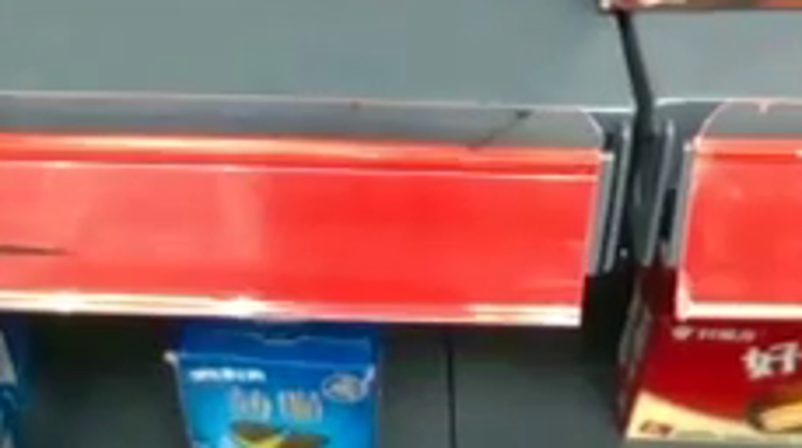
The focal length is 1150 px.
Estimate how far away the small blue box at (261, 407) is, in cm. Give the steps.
Actual size ~ 9.8 cm
Edges: (183, 407), (376, 407)
Size in pixels = 376 - 183 = 193 px
Distance = focal length * actual size / size in pixels = 1150 * 9.8 / 193 = 58.4 cm
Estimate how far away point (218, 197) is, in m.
0.25
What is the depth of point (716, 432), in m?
0.66
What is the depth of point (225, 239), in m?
0.25
